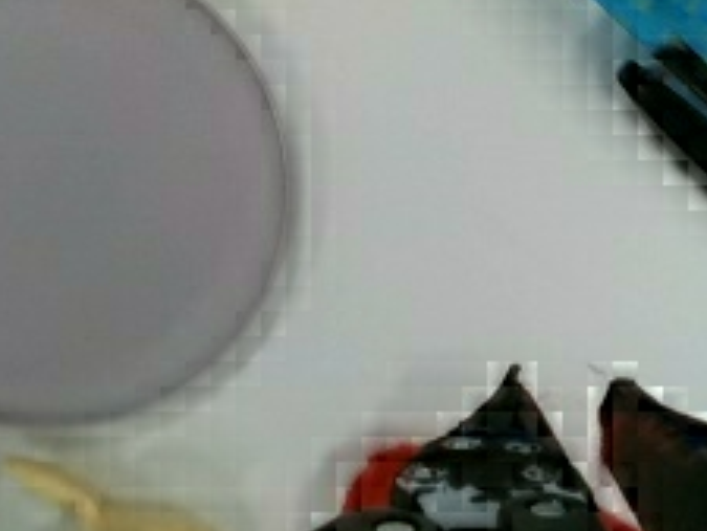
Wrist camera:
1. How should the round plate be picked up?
Grip it by its rim and keep it level while lifting.
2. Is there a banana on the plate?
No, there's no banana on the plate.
3. So how far away from us is the lilac plate at (39, 174) in this picture in centimetres? A rough figure will do. Use a full sentence.
From the look of it, the lilac plate at (39, 174) is 49 centimeters from the camera.
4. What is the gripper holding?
It doesn't appear to be holding anything in this view.
5. Is the camera closer to the spot at pixel (545, 488) than to the spot at pixel (83, 306)? True or false?
true
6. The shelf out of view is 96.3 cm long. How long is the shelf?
The shelf is 96.3 cm long.
